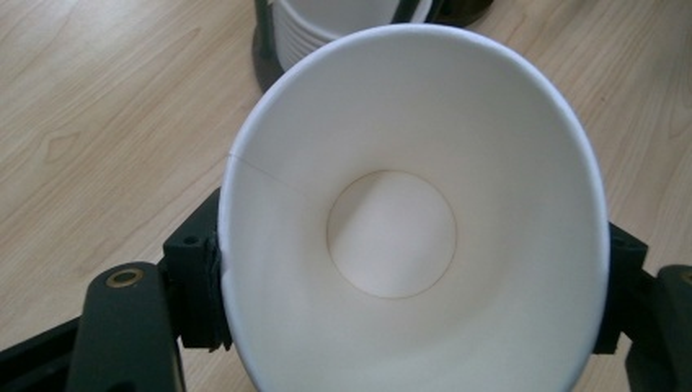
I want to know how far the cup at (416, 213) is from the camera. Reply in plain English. The cup at (416, 213) has a depth from the camera of 12.9 centimeters.
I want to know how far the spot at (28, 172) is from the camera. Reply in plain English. The spot at (28, 172) has a depth from the camera of 17.8 centimeters.
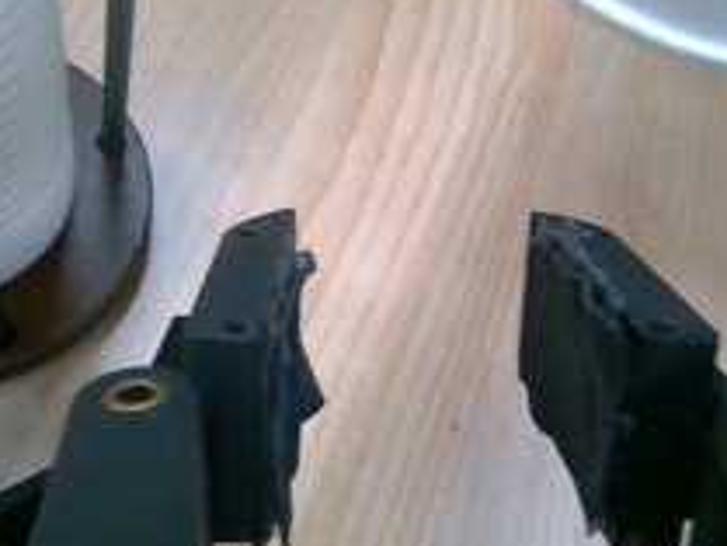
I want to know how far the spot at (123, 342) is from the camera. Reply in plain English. The spot at (123, 342) has a depth from the camera of 20.2 centimeters.
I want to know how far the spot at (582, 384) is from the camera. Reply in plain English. The spot at (582, 384) has a depth from the camera of 9.2 centimeters.
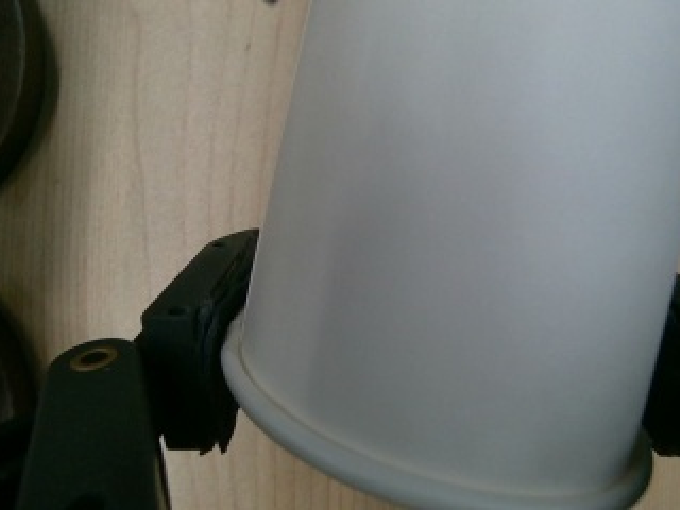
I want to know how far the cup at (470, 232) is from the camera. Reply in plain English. The cup at (470, 232) has a depth from the camera of 4.7 centimeters.
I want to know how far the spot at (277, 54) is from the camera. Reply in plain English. The spot at (277, 54) has a depth from the camera of 14.5 centimeters.
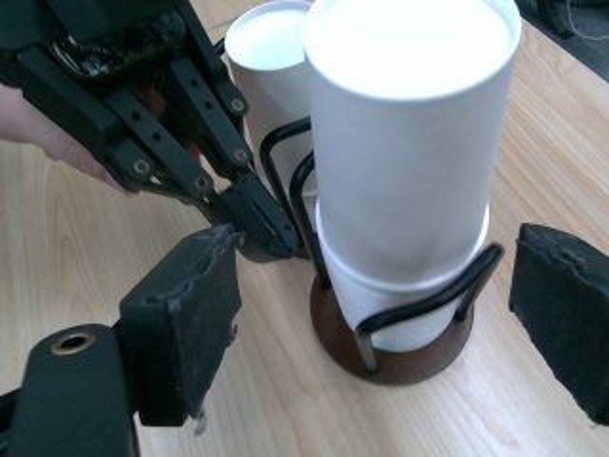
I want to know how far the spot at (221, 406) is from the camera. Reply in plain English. The spot at (221, 406) has a depth from the camera of 27.1 centimeters.
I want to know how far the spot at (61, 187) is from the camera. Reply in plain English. The spot at (61, 187) has a depth from the camera of 39.3 centimeters.
